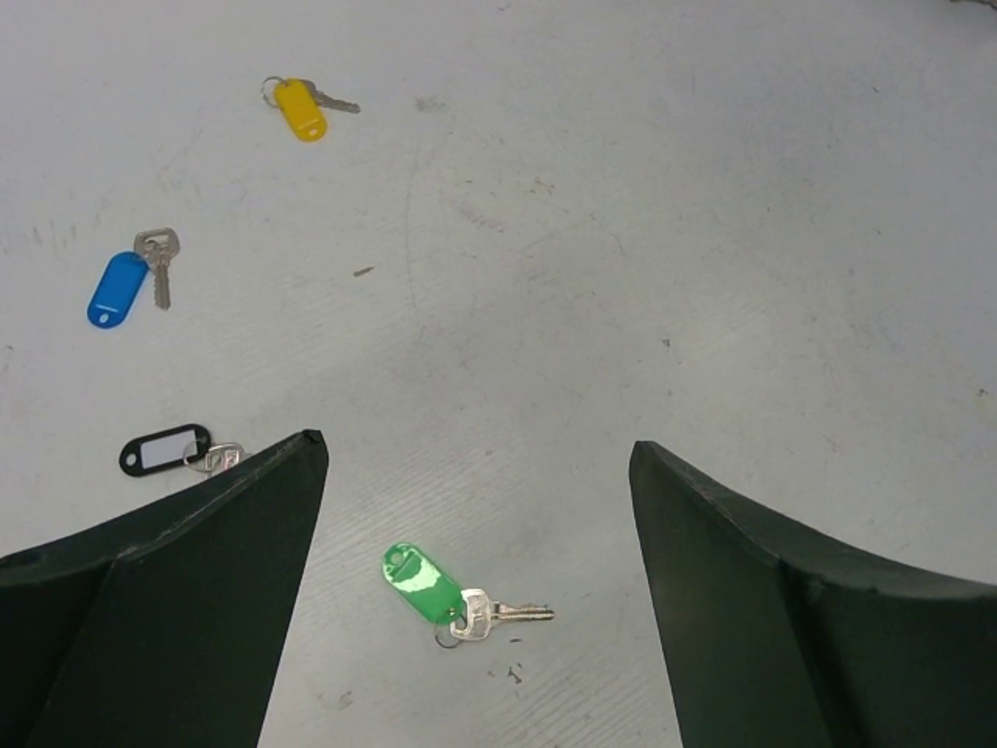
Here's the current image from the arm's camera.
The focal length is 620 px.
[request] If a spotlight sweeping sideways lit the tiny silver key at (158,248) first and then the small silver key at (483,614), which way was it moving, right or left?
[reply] Right
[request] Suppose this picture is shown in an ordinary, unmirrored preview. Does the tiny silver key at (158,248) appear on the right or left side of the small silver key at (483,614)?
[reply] Left
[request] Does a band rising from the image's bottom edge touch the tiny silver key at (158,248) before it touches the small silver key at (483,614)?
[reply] No
